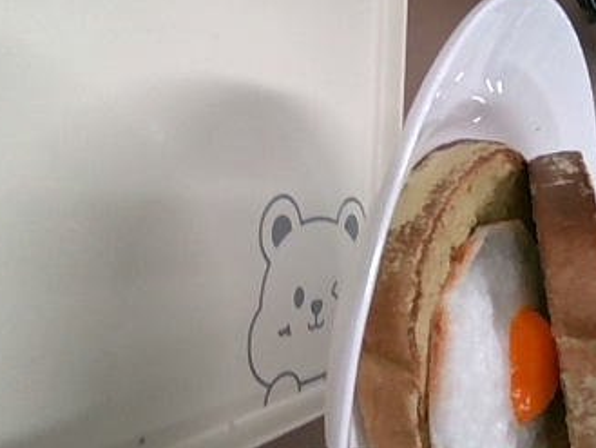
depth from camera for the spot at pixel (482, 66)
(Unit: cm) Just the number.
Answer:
20.9
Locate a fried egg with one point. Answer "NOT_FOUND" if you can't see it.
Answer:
(497, 363)
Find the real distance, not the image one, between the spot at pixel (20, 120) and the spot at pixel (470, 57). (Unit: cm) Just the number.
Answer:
13.5
